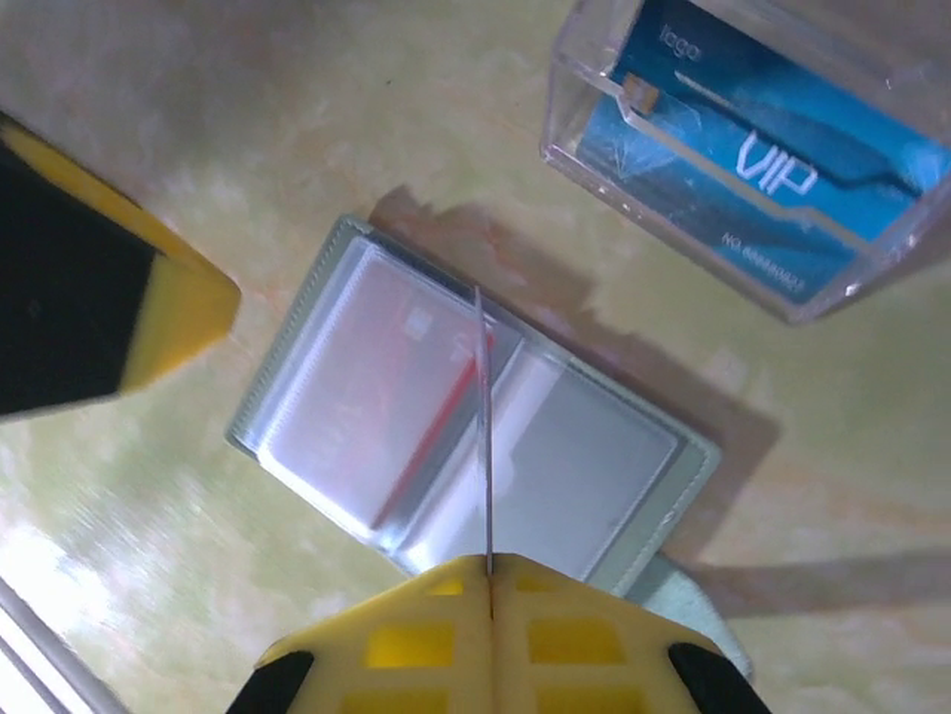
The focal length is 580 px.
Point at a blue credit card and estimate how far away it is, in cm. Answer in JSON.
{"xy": [788, 174], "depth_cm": 15.4}
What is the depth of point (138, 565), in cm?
25.7
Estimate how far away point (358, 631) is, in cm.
6.8
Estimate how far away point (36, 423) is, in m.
0.271
